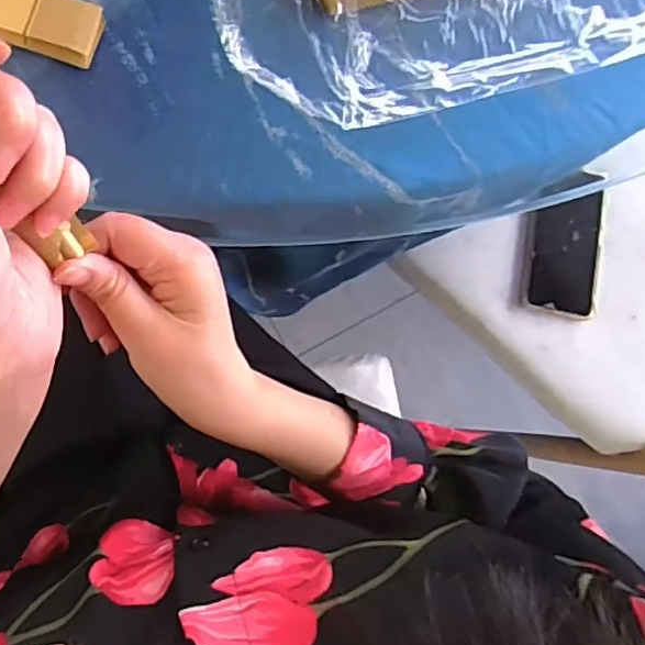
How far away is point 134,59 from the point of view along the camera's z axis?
13.79 inches

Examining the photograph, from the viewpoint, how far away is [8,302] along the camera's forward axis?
226 millimetres

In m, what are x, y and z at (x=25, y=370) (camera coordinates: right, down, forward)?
(-0.125, 0.020, 0.247)

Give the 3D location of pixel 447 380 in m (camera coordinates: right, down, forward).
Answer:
(0.187, 0.092, 1.146)

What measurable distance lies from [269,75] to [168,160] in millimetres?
75

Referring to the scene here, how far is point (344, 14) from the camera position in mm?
368

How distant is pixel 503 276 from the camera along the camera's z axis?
2.406ft

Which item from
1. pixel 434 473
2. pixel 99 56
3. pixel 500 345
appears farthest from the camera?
pixel 500 345

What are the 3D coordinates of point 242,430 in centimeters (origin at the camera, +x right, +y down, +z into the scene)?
(-4.3, 5.3, 32.2)

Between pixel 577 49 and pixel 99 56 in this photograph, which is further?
pixel 577 49

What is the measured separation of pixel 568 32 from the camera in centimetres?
41.3

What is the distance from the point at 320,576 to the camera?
0.27 metres

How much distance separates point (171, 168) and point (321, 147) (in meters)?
0.09

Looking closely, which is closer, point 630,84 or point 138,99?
point 138,99

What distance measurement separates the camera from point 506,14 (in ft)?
1.32

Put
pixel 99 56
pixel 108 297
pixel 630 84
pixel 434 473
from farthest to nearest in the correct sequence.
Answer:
pixel 630 84, pixel 434 473, pixel 99 56, pixel 108 297

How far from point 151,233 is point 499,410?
0.93m

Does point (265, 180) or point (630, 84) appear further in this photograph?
point (630, 84)

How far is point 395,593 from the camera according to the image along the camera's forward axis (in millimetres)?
248

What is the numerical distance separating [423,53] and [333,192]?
9.6 centimetres

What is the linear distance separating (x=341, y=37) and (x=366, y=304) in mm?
763

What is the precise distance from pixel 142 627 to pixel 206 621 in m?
0.04

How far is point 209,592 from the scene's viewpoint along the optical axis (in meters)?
0.26
